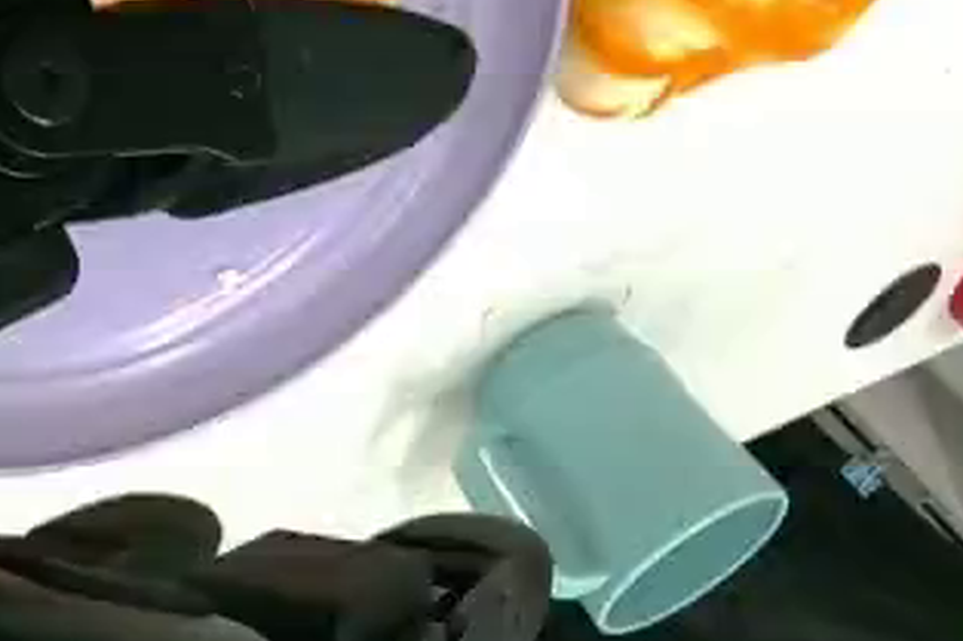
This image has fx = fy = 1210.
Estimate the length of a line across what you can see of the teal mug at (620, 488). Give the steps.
Actual size ≈ 12.4 cm
Endpoints: (496, 355), (714, 588)
Size in pixels = √((714 − 496)² + (588 − 355)²) = 319 px
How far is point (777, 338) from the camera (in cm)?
55.7
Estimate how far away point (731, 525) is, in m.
0.436
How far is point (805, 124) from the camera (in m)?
0.422
